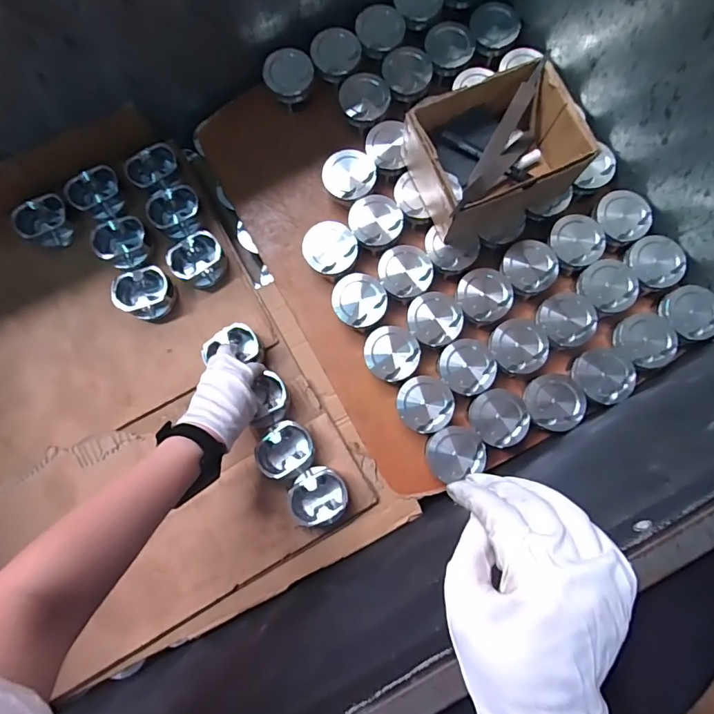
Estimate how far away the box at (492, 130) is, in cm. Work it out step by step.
Edge pixels: (416, 188), (577, 104)
Actual size ≈ 24.3 cm
Size in pixels = √((577 − 416)² + (188 − 104)²) = 182 px
Focal length ≈ 450 px
Depth = focal length × actual size ÷ size in pixels = 450 × 24.3 ÷ 182 = 60.1 cm
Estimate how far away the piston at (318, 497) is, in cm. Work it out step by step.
Edge pixels: (318, 466), (318, 528)
Actual size ≈ 8.3 cm
Size in pixels = 528 − 466 = 62 px
Depth = focal length × actual size ÷ size in pixels = 450 × 8.3 ÷ 62 = 60.2 cm
